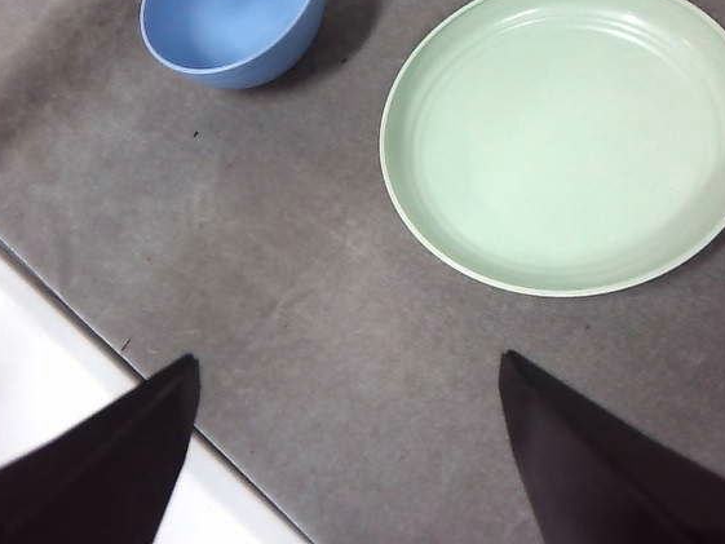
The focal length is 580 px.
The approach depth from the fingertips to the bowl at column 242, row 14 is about 38.4 cm.
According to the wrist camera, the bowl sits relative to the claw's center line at 6.5 cm up.
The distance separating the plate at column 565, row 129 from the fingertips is 27.6 cm.
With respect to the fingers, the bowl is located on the left.
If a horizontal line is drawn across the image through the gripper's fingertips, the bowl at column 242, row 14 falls above it.
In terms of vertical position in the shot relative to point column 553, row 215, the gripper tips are further down.
